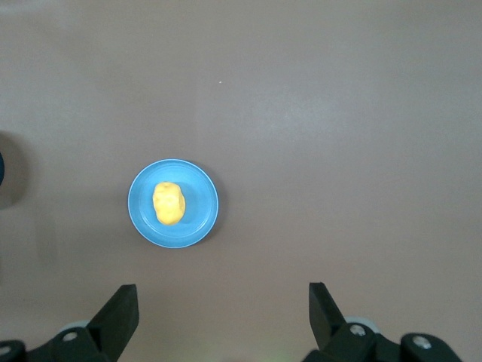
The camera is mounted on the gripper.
(1) From a fixed spot the same distance from both, which of the light-blue plate at (198, 188) or the yellow potato would need more zoom to fill the frame?
Solution: the yellow potato
(2) Should someone behind the camera, looking the same way, grab the yellow potato with their right or left hand if they want to reach across their body?
Solution: right
